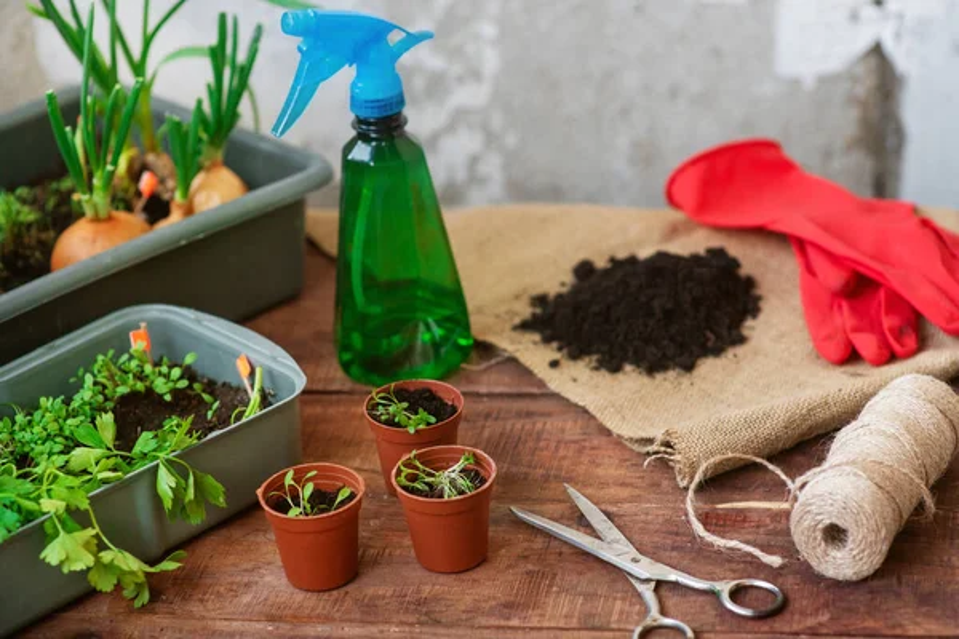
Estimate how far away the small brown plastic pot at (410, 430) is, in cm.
114.4
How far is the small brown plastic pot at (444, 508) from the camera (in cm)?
108.1
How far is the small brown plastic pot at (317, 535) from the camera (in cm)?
107.7
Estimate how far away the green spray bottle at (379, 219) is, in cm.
126.4
